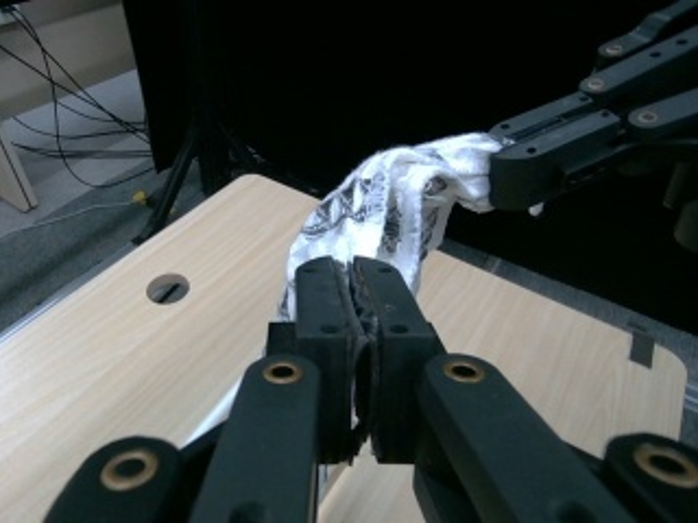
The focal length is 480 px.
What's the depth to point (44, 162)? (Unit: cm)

approximately 174.2 centimeters

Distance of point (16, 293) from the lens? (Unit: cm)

approximately 128.2 centimeters

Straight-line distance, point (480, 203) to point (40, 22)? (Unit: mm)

approximately 1609 millimeters

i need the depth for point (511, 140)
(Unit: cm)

approximately 16.7 centimeters

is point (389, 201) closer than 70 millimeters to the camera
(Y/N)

N

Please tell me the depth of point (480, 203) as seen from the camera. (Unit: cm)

approximately 17.0 centimeters

